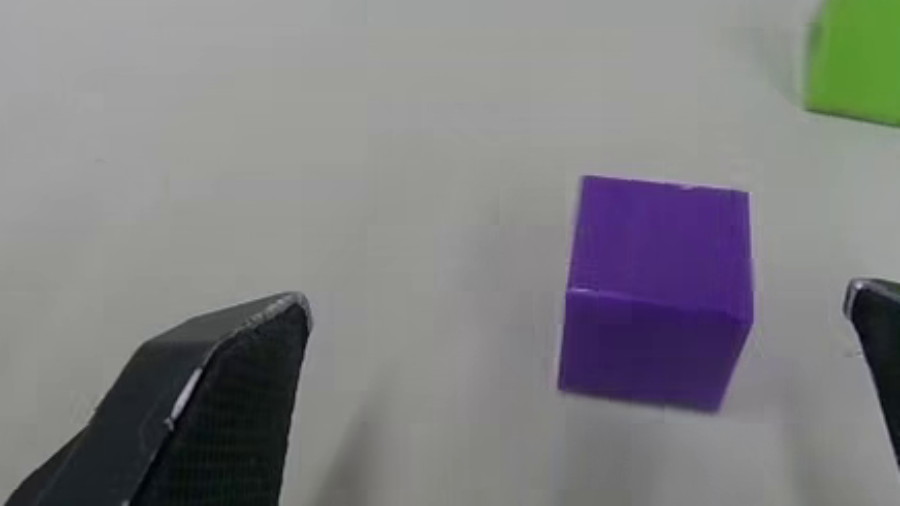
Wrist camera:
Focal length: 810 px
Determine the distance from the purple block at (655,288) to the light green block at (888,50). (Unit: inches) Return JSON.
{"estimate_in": 4.0}
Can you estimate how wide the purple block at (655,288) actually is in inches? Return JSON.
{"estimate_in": 1.0}
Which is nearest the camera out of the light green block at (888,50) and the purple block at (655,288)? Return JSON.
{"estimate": "purple block"}
